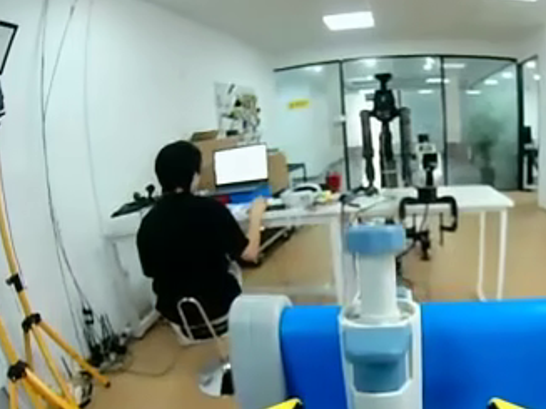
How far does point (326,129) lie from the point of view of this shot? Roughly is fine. 567 cm.
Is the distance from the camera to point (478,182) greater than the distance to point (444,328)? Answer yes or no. yes
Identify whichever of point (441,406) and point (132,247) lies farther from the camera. Point (132,247), I'd say.
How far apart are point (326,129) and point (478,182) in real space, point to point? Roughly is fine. About 260 cm apart.
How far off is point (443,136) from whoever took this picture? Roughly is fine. It's about 503 cm away.
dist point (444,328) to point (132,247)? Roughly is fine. Around 278 cm, point to point.
